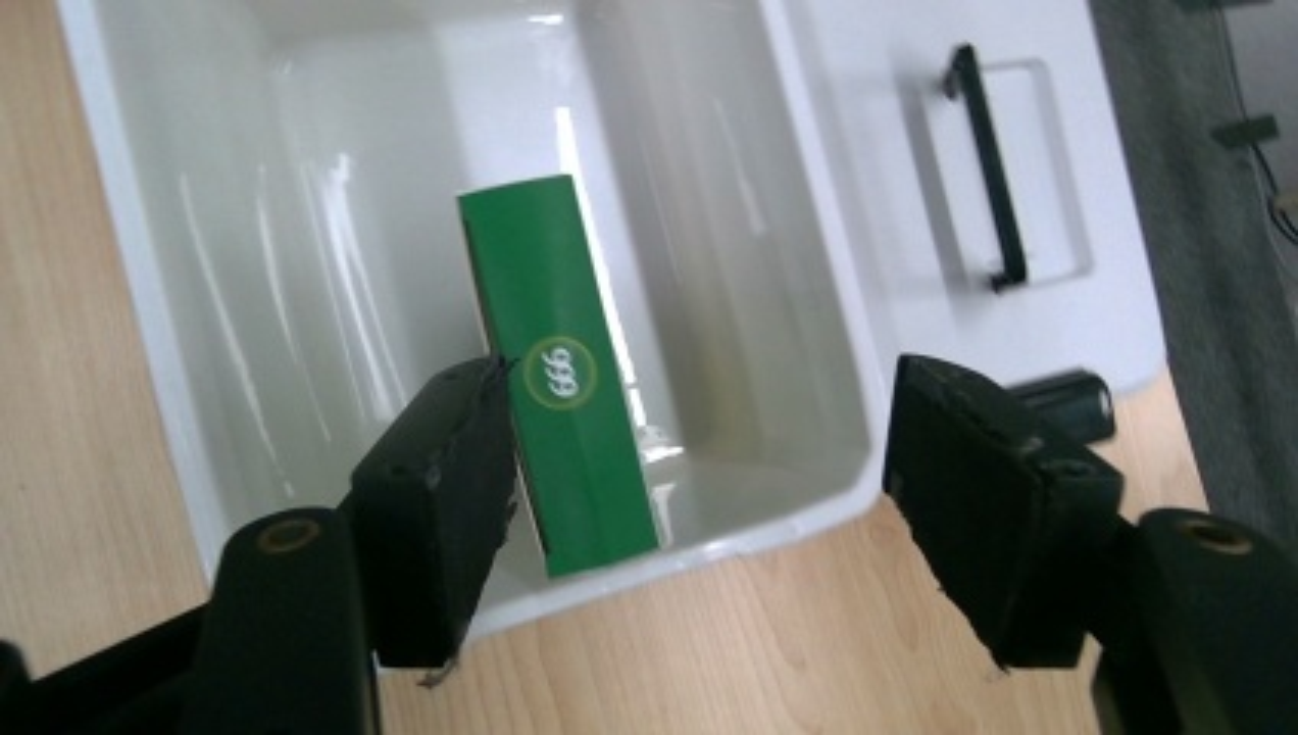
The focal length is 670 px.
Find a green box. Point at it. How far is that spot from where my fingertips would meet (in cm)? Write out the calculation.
Where the fingertips would meet: at (700, 405), depth ≈ 11.2 cm
Green box: at (558, 439), depth ≈ 15.2 cm
Forward = object depth - fingertip depth = 15.2 - 11.2 = 4.0 cm
Right of the fingertips ≈ -2.9 cm
Down from the fingertips ≈ 1.0 cm
Distance = sqrt(forward^2 + right^2 + down^2) = sqrt(4.0^2 + (-2.9)^2 + 1.0^2) = 5.0 cm
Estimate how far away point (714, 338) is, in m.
0.297
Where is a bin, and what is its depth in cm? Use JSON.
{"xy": [139, 289], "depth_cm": 15.5}
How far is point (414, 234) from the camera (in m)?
0.287
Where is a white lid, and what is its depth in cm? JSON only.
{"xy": [1057, 185], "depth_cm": 32.0}
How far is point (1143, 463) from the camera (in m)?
0.351
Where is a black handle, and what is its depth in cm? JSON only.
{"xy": [984, 166], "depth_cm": 27.5}
